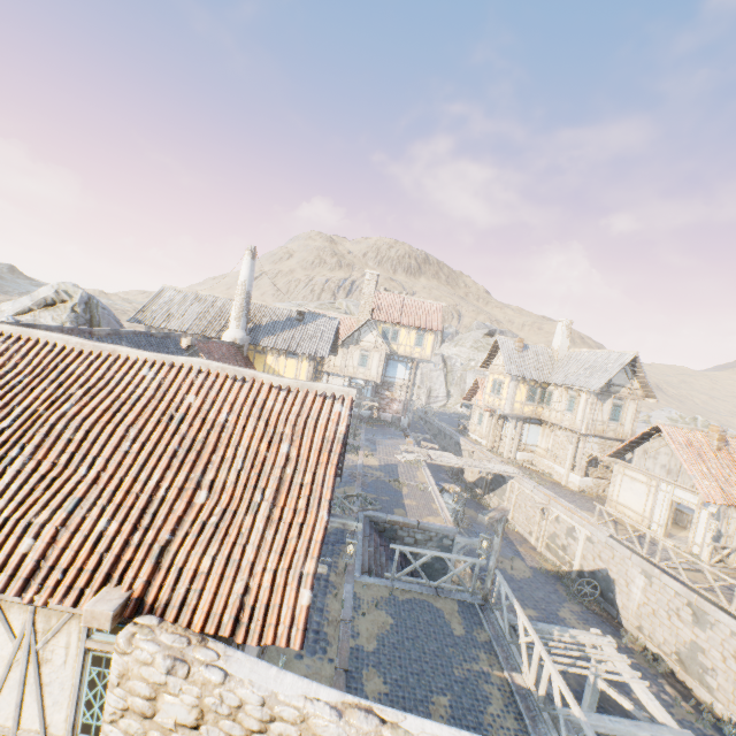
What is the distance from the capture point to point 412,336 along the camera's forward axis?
36.0m

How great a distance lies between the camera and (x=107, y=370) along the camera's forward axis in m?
7.25

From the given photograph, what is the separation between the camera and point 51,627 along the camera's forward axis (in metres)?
4.86

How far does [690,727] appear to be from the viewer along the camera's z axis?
12.1 meters

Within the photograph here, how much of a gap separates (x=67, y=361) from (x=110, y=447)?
2455mm

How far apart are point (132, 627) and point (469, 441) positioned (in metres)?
33.5

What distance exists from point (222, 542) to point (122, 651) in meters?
1.54

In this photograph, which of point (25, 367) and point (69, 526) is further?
point (25, 367)

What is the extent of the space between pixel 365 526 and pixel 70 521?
1128 cm

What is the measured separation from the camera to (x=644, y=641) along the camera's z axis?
50.6ft

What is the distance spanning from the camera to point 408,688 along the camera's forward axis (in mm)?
7852

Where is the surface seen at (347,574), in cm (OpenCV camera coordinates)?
(-62, 632, 1127)

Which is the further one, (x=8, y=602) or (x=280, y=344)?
(x=280, y=344)

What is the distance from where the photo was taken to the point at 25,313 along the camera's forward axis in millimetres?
20125

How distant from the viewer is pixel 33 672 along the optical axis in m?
4.86

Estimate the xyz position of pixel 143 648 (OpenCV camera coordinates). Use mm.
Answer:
(-2654, 3305, 4344)

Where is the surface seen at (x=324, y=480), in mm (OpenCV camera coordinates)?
(-742, 1929, 6332)

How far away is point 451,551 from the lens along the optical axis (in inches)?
627

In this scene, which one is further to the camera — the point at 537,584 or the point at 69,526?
the point at 537,584

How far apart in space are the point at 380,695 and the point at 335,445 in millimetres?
5415

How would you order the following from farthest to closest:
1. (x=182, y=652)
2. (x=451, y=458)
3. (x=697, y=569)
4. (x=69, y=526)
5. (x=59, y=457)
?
(x=451, y=458) > (x=697, y=569) > (x=59, y=457) > (x=69, y=526) > (x=182, y=652)

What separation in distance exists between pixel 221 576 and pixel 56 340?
6042 mm

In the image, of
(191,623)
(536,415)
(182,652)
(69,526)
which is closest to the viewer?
(182,652)
